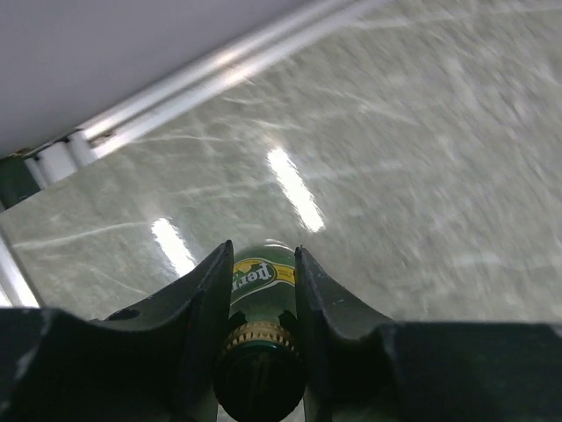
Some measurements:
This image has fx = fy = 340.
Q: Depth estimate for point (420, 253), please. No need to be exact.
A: Approx. 29 centimeters.
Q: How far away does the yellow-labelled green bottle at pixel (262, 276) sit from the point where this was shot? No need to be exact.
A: Approx. 16 centimeters.
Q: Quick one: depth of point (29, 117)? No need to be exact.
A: Approx. 27 centimeters.
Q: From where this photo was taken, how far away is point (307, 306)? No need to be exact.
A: Approx. 9 centimeters.
